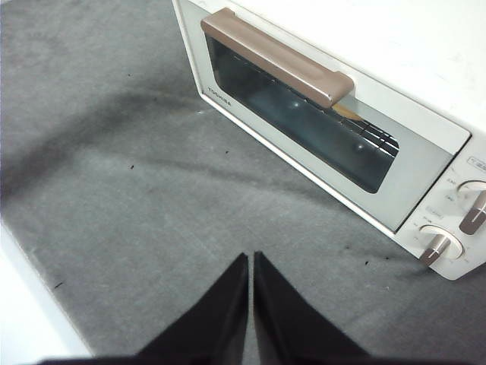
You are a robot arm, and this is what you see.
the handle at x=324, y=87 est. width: 2.5 centimetres
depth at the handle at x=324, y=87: 23.8 centimetres
